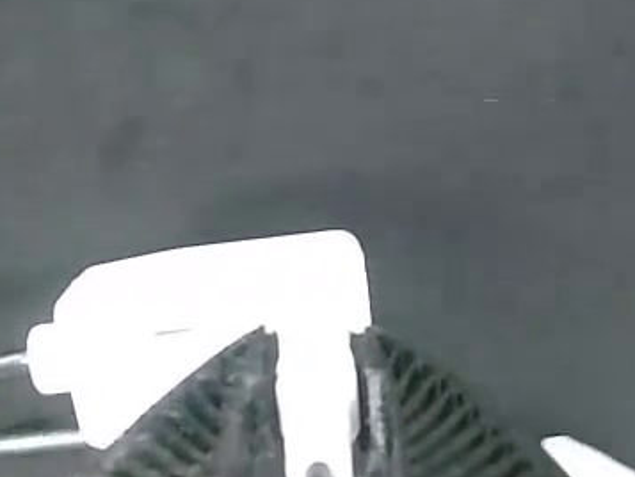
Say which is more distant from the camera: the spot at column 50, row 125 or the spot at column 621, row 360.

The spot at column 621, row 360.

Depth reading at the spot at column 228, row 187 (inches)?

6.9 inches.

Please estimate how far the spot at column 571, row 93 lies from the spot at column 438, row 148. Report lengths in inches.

1.4 inches.

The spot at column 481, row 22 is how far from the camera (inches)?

7.2 inches.

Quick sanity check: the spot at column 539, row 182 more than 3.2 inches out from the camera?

Yes.

